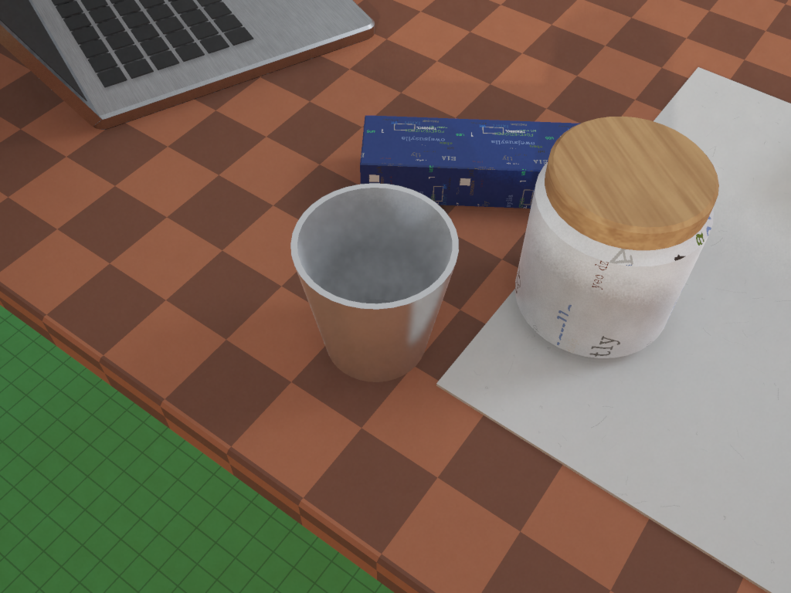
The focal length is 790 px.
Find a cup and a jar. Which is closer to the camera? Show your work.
Cup: at (375, 266), depth ≈ 42.5 cm
Jar: at (613, 235), depth ≈ 34.8 cm
Comparison: 34.8 < 42.5
Answer: jar
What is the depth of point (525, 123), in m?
0.489
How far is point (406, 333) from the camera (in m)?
0.372
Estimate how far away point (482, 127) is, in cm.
48.6
